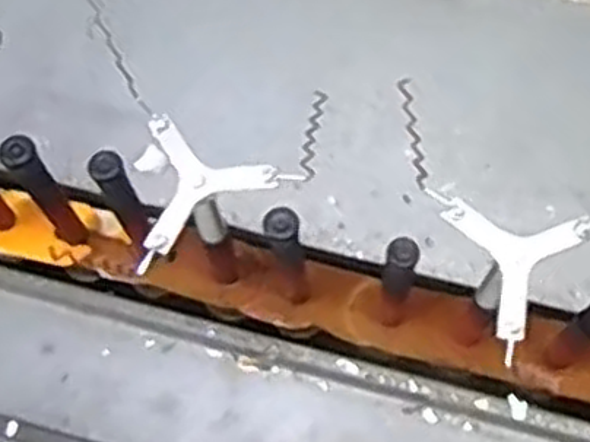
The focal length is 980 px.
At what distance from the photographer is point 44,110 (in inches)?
27.21

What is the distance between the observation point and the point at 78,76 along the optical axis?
2.286ft

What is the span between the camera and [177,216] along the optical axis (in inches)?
18.72

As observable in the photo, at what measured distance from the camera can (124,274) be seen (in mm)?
651

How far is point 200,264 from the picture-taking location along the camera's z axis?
63.7 cm

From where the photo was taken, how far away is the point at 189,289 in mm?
633

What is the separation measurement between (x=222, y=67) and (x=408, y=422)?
0.953 feet

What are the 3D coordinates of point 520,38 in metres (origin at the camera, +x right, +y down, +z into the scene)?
(0.168, -0.136, 0.721)

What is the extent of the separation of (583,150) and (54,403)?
1.305ft

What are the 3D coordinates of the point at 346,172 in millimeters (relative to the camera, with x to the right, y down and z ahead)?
(36, -34, 683)

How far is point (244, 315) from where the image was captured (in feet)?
2.112

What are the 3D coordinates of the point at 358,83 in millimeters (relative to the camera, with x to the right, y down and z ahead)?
(47, -102, 717)

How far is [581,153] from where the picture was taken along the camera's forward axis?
26.95 inches

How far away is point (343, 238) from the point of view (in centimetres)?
66.8

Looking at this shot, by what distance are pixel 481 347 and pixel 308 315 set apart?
0.364ft
